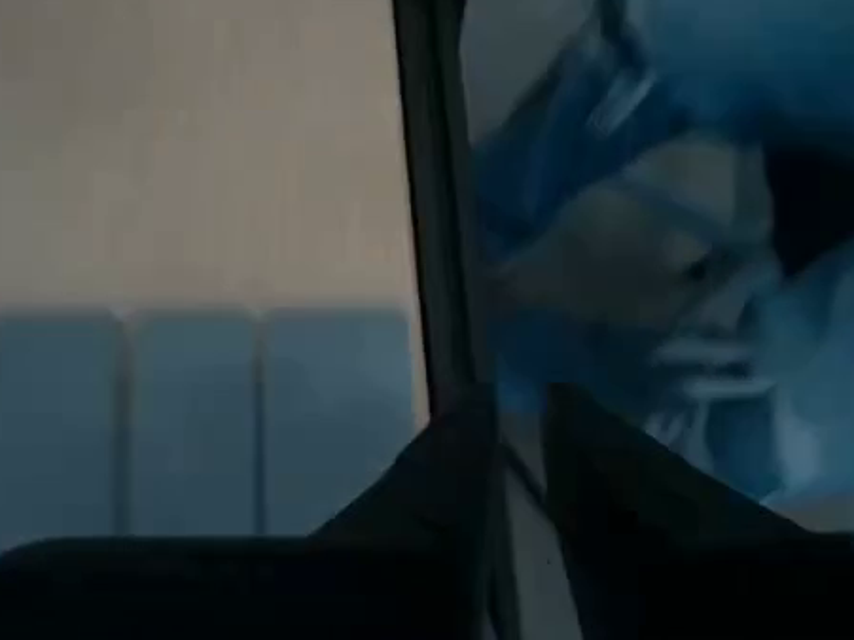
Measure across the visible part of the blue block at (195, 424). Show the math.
Actual size ≈ 3.1 cm
Endpoints: (131, 424), (256, 424)
Size in the image = 256 - 131 = 125 px
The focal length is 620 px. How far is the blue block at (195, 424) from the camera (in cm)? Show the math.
Depth = focal length * actual size / size in the image = 620 * 3.1 / 125 = 15.4 cm
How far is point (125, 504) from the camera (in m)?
0.154
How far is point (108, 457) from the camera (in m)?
0.155
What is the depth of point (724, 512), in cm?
6.2
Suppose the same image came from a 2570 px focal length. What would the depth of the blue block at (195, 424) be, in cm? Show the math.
Depth = focal length * actual size / size in the image = 2570 * 3.1 / 125 = 63.7 cm
